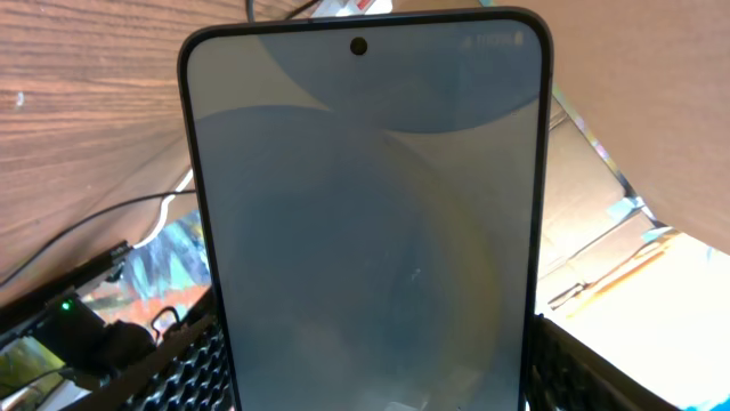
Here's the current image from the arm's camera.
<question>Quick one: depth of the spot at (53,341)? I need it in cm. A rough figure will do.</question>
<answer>Its depth is about 46 centimetres.</answer>
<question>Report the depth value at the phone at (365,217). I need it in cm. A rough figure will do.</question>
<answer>Estimated at 8 centimetres.</answer>
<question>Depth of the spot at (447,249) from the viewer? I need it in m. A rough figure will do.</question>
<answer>I'd estimate 0.08 metres.</answer>
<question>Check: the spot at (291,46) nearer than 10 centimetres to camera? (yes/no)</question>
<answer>Yes.</answer>
